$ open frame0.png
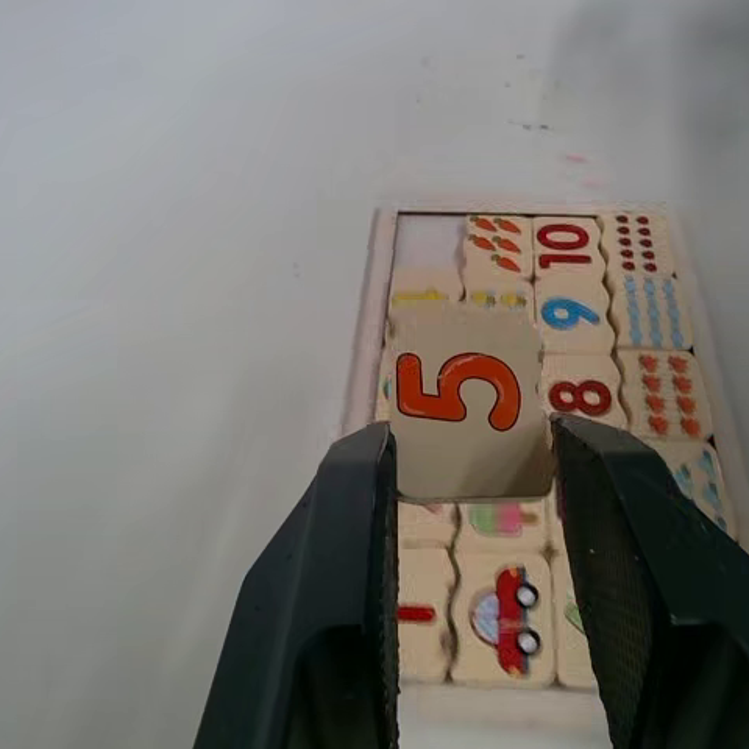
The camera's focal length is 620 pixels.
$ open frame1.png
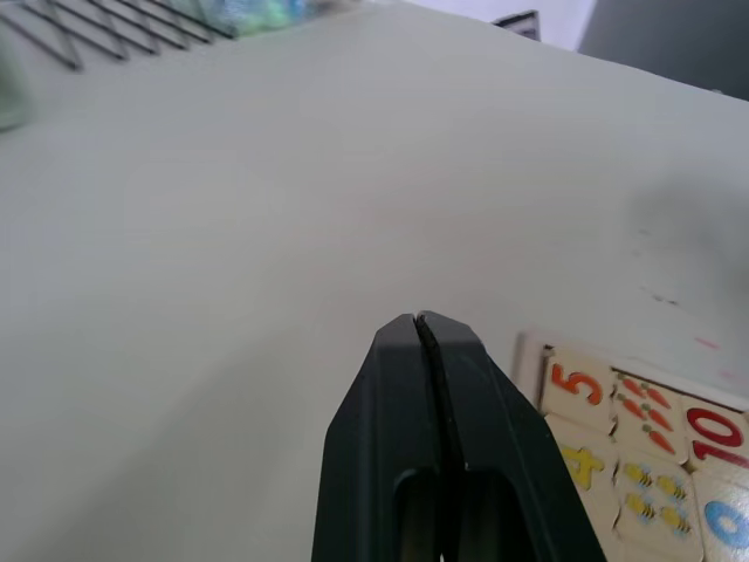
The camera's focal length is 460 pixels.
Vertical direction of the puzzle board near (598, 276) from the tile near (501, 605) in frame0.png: up
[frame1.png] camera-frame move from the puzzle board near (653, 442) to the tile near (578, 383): 2.0 cm left, 1.8 cm up and 2.0 cm forward
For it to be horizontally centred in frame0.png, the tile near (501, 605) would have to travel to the left.
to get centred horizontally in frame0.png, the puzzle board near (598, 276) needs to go left.
